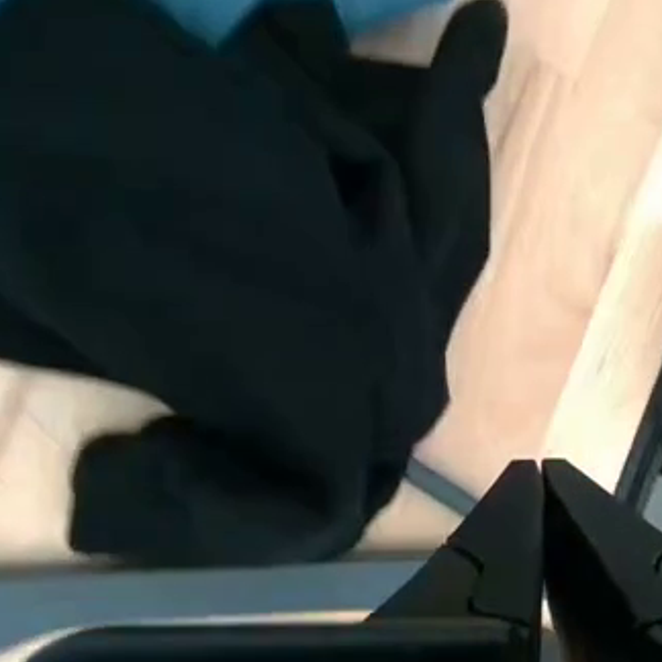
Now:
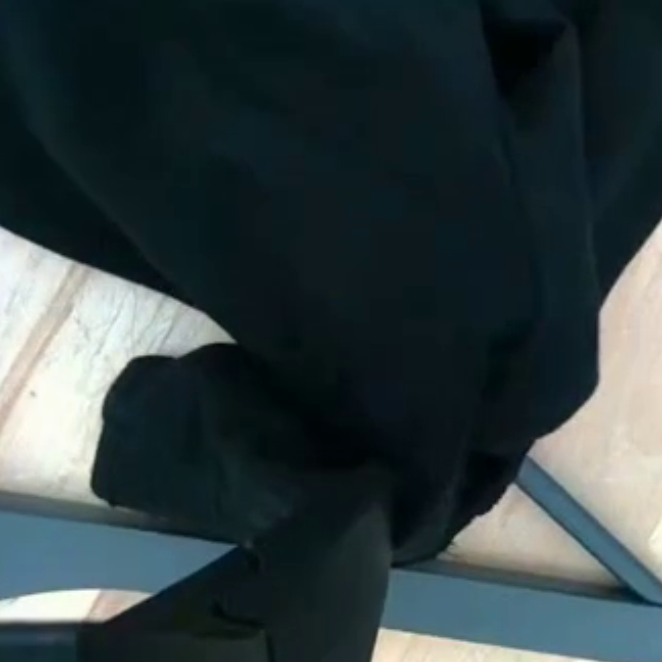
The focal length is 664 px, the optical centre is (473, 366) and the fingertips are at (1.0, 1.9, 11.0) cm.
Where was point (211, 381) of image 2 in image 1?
[168, 448]
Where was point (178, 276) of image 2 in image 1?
[123, 374]
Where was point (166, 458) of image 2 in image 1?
[136, 512]
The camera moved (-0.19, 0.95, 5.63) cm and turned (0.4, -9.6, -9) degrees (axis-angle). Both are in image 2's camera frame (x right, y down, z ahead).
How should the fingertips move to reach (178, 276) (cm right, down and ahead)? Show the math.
Same point in image 1: (123, 374)
Lens distortion: small
With the camera's turn undone = (123, 374) rotated by (-0.4, 9.6, 9) degrees = (257, 335)
Disparity in x = 257 − 178 = 79 px
Pixels from centre = 257 − 473 = -216 px
Depth = (focal length × move right − pixels from centre × move ahead) ÷ disparity = (664 × (-0.19) − (-216) × 5.63) ÷ 79 = (-126.16 − (-1216.08)) ÷ 79 = 1089.92 ÷ 79 = 13.8 cm
Right of the camera = (x − centre x) × depth ÷ focal length = (178 − 473) × 13.8 ÷ 664 = -6.1 cm
Down from the camera = (y − centre y) × depth ÷ focal length = (276 − 366) × 13.8 ÷ 664 = -1.9 cm
Offset = (right, down, depth) − fingertips = (-6.1, -1.9, 13.8) − (1.0, 1.9, 11.0) = (-7.1, -3.8, 2.8) cm
Between the fingers? no
